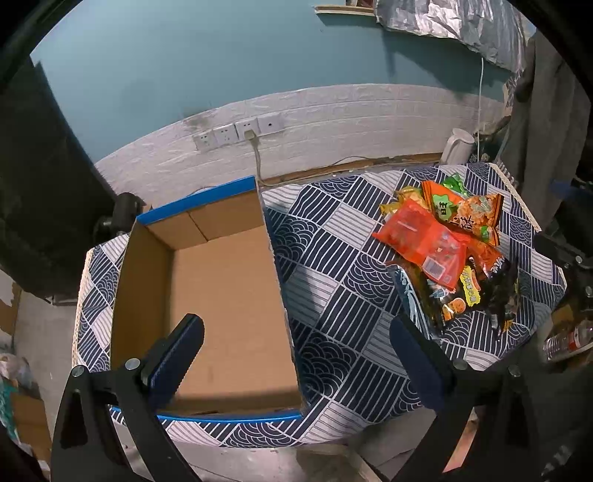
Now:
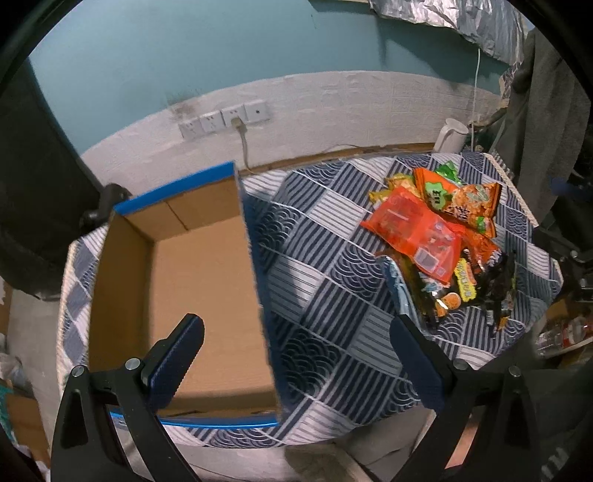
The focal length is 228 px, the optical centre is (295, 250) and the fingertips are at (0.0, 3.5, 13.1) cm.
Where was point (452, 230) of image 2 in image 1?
[458, 239]
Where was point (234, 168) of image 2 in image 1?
[255, 181]
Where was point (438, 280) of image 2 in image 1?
[444, 287]
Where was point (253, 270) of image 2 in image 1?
[277, 278]
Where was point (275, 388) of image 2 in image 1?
[298, 386]
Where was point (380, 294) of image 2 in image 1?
[391, 300]
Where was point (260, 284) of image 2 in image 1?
[282, 291]
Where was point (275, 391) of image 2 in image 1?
[299, 389]
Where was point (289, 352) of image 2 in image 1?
[306, 355]
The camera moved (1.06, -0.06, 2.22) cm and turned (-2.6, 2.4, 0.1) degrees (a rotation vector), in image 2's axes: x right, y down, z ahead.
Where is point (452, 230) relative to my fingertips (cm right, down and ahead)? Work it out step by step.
In image 1: (458, 239)
Lens distortion: too large to triangulate
Depth by eye ≈ 24.3 cm
Right of the camera ≈ 20.4 cm
Down from the camera ≈ -2.5 cm
Offset = (right, down, depth) − fingertips = (20.4, -2.5, 24.3) − (0.0, 3.5, 13.1) = (20.4, -6.0, 11.2) cm
Would the fingertips close on that exact spot? no
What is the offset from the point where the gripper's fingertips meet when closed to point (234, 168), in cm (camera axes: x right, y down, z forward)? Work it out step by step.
In image 1: (255, 181)
Lens distortion: too large to triangulate
Depth by eye ≈ 27.0 cm
Right of the camera ≈ -7.7 cm
Down from the camera ≈ -10.4 cm
Offset = (right, down, depth) − fingertips = (-7.7, -10.4, 27.0) − (0.0, 3.5, 13.1) = (-7.7, -13.9, 13.9) cm
Would the fingertips close on that exact spot? no
